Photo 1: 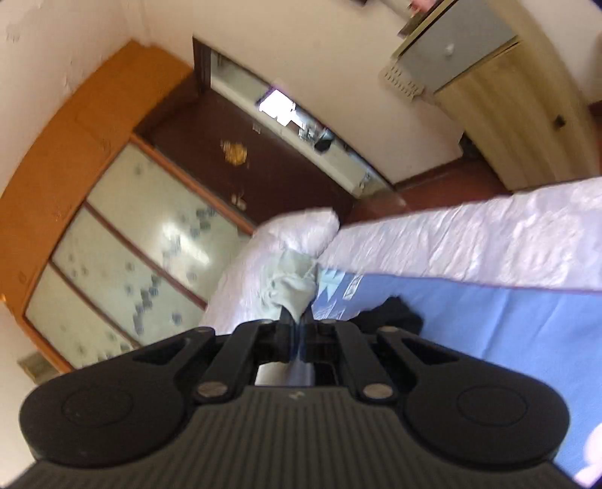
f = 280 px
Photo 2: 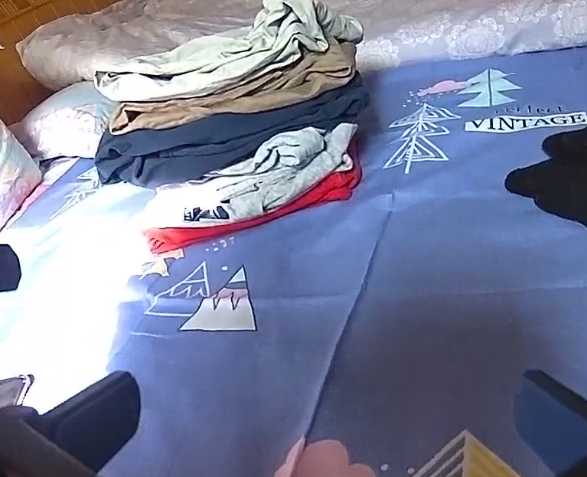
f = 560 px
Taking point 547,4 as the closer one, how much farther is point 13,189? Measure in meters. 0.163m
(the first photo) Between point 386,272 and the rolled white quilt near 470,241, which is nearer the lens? The rolled white quilt near 470,241
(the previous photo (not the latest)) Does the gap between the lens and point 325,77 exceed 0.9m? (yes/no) Yes
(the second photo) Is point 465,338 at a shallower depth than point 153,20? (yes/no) Yes
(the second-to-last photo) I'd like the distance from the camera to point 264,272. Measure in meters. 0.858m
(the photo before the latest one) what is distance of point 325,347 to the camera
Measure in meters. 0.091m
